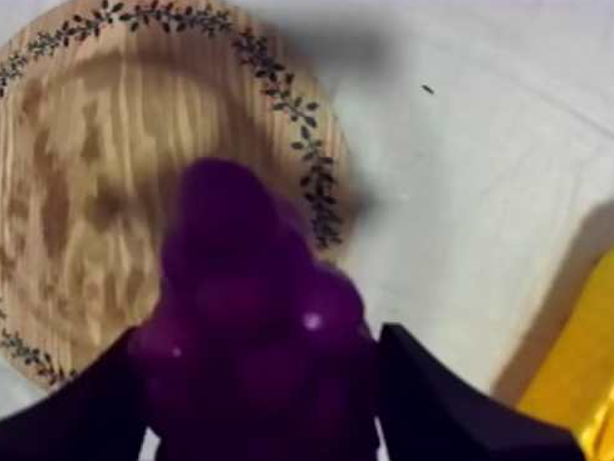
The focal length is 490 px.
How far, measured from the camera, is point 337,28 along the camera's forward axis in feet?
0.99

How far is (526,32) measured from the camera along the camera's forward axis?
0.30 metres

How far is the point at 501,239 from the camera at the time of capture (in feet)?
1.06

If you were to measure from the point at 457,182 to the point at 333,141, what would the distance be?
0.09 meters

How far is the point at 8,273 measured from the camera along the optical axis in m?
0.31

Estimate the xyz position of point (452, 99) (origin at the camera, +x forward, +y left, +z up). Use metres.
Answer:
(0.309, -0.098, 0.087)

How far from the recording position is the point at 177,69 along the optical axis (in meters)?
0.30

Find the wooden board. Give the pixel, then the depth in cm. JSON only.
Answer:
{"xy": [73, 185], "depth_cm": 30.9}

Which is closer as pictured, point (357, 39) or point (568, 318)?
point (357, 39)

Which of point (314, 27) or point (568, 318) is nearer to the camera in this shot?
point (314, 27)

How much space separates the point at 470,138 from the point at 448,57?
5.7 cm

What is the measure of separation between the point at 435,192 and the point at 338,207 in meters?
0.07

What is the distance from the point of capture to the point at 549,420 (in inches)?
10.85

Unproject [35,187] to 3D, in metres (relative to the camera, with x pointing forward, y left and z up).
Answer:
(0.309, 0.193, 0.031)

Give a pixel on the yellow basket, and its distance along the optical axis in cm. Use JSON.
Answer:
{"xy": [600, 362], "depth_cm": 24.9}

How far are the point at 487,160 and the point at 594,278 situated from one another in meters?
0.12

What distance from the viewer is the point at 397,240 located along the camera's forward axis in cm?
32.0

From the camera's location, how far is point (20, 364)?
0.32 m
